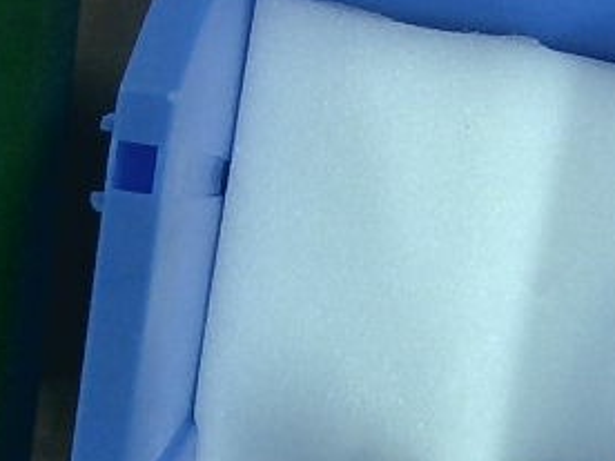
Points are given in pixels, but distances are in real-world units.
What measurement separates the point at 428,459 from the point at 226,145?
0.118 m

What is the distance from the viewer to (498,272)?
32.7 cm

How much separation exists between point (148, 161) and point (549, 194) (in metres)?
0.153

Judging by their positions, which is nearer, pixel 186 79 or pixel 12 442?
pixel 186 79

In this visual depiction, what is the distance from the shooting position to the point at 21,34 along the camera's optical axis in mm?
288

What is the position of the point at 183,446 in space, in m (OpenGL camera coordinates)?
(-0.037, -0.065, -0.313)

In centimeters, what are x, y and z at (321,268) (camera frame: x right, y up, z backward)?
(0.5, -1.2, -32.7)

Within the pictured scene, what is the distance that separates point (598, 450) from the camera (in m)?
0.328

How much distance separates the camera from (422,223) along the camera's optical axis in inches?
12.84

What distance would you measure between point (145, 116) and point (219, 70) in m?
0.074

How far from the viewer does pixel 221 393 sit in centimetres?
32.8

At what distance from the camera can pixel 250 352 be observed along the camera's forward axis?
0.327 meters

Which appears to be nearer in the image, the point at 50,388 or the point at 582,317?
the point at 582,317

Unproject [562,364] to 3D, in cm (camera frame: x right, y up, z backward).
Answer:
(8.2, -4.3, -32.7)

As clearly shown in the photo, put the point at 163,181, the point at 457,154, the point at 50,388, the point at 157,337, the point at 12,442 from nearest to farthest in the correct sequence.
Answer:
the point at 163,181 → the point at 157,337 → the point at 12,442 → the point at 457,154 → the point at 50,388

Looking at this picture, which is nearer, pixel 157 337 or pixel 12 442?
pixel 157 337

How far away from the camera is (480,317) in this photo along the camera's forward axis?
1.073 feet

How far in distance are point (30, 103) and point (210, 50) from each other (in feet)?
0.186

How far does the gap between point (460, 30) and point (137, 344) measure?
0.532 feet

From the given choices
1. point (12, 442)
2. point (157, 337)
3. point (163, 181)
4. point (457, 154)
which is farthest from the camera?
point (457, 154)

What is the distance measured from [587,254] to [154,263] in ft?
0.527

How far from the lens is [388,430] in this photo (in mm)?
328

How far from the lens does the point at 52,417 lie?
354 mm
